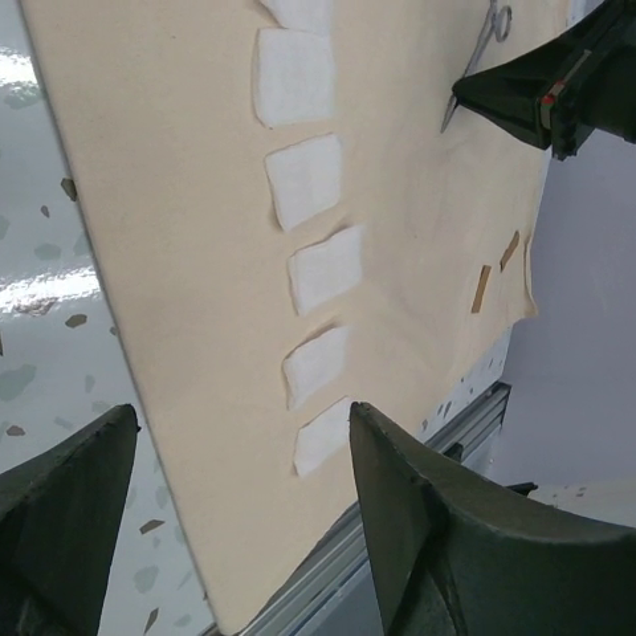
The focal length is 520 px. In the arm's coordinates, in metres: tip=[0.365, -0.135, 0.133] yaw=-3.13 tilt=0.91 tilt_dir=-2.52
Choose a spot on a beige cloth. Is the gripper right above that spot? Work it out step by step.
Beige cloth: at (167, 145)
Going straight down, the gripper lands at: (51, 308)
Error right in the picture ≈ 0.065 m
Error up in the picture ≈ 0.066 m
Picture right, in the arm's axes = (cos(yaw), sin(yaw)) = (cos(-3.13), sin(-3.13)) = (-1.000, -0.012)
Picture up, in the arm's axes = (-sin(yaw), cos(yaw)) = (0.012, -1.000)
Move = error right × picture right + error up × picture up = 0.065 × (-1.000, -0.012) + 0.066 × (0.012, -1.000) = (-0.064, -0.067) m
Target = tip + move = (0.365, -0.135) + (-0.064, -0.067) = (0.301, -0.202) m
Length of the move = √((-0.064)² + (-0.067)²) = 0.093 m
Lined up (within 0.02 m)? 0.093 ≥ 0.02, so no
